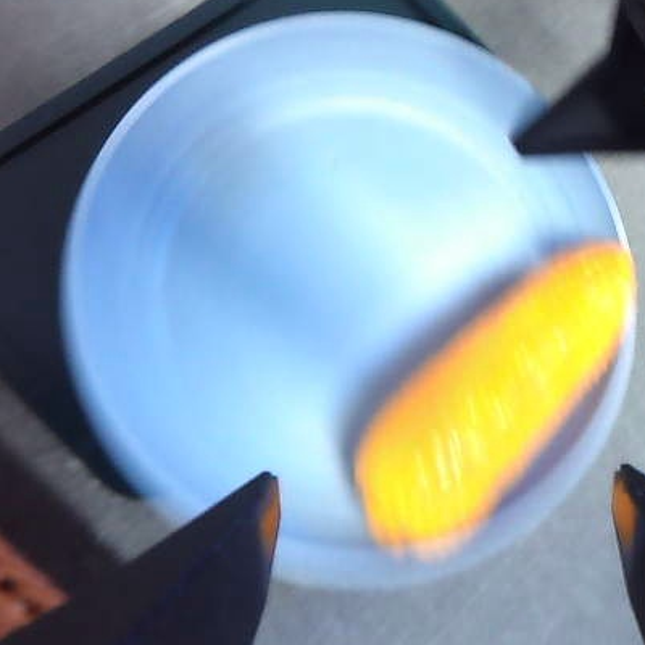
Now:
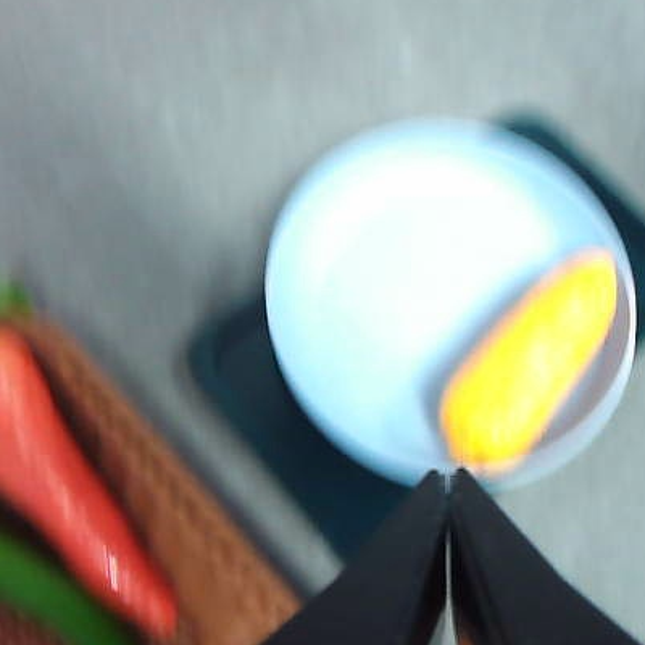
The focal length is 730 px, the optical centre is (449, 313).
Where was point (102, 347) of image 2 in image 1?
out of view
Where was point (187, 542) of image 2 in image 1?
out of view
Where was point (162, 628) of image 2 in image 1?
out of view
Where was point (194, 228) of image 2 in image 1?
out of view
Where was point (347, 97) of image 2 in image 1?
out of view
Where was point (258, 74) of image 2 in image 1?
out of view
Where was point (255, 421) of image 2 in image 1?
out of view
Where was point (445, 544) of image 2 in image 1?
on the gripper
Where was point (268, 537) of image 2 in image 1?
[5, 461]
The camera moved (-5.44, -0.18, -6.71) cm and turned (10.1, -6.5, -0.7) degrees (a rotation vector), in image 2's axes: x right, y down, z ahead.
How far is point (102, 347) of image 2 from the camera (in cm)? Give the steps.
Match in image 1: out of view, so can't triangulate
Depth by eye ~ 38.9 cm
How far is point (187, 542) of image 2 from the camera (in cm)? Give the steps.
Match in image 1: out of view, so can't triangulate
Depth by eye ~ 30.6 cm
